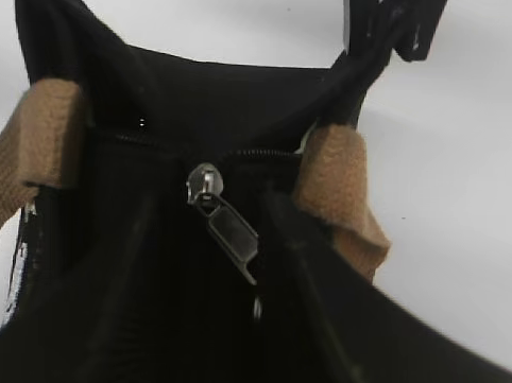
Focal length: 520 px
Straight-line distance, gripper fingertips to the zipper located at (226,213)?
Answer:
0.3 in
